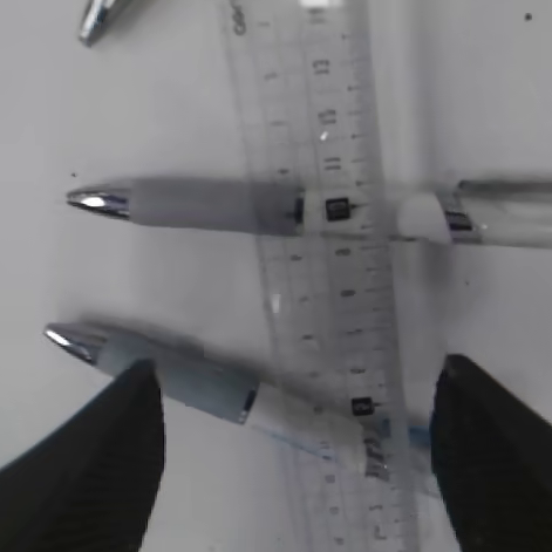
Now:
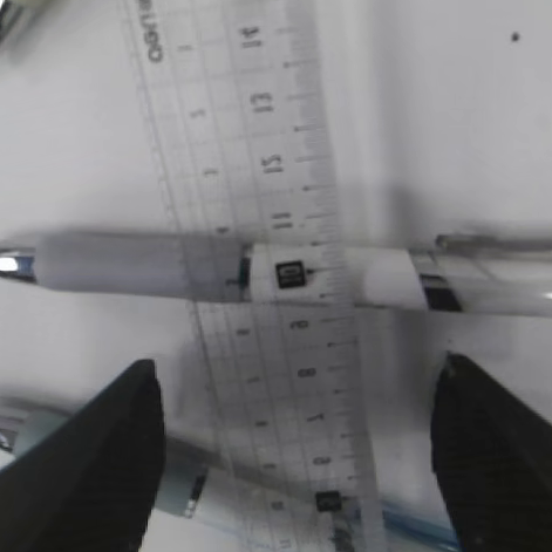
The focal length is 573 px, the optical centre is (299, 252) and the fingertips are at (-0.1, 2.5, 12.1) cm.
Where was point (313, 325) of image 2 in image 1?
[354, 252]
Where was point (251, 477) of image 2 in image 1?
[296, 389]
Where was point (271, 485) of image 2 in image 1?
[314, 393]
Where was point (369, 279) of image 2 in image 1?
[402, 215]
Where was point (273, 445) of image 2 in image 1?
[317, 356]
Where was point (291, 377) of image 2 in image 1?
[334, 296]
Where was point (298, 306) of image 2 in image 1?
[342, 236]
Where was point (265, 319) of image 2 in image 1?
[315, 247]
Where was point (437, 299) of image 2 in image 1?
[459, 233]
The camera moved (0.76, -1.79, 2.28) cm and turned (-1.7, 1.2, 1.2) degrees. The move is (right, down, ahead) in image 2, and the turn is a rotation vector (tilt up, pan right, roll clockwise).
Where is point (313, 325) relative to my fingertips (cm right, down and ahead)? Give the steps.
In image 1: (354, 252)
Lens distortion: small
Without the rotation = (354, 252) rotated by (1.7, -1.2, -1.2) degrees = (342, 234)
Disparity in y = 234 - 325 = -91 px
Pixels from centre = 234 - 252 = -18 px
Depth = (focal length × move down - pixels from centre × move ahead) / disparity = (573 × (-1.79) - (-18) × 2.28) / (-91) = (-1025.67 - (-41.04)) / (-91) = -984.63 / (-91) = 10.8 cm
Right of the camera = (x - centre x) × depth / focal length = (313 - 299) × 10.8 / 573 = 0.3 cm
Down from the camera = (y - centre y) × depth / focal length = (325 - 252) × 10.8 / 573 = 1.4 cm
Offset = (right, down, depth) - fingertips = (0.3, 1.4, 10.8) - (-0.1, 2.5, 12.1) = (0.4, -1.1, -1.3) cm
Between the fingers? maybe
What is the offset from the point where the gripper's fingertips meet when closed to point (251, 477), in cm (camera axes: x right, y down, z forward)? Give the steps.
In image 1: (296, 389)
Lens distortion: small
Without the rotation = (296, 389) rotated by (1.7, -1.2, -1.2) degrees = (287, 371)
Disparity in y = 371 - 477 = -106 px
Pixels from centre = 371 - 252 = 119 px
Depth = (focal length × move down - pixels from centre × move ahead) / disparity = (573 × (-1.79) - 119 × 2.28) / (-106) = (-1025.67 - 271.32) / (-106) = -1296.99 / (-106) = 12.2 cm
Right of the camera = (x - centre x) × depth / focal length = (251 - 299) × 12.2 / 573 = -1.0 cm
Down from the camera = (y - centre y) × depth / focal length = (477 - 252) × 12.2 / 573 = 4.8 cm
Offset = (right, down, depth) - fingertips = (-1.0, 4.8, 12.2) - (-0.1, 2.5, 12.1) = (-0.9, 2.3, 0.1) cm
Between the fingers? no
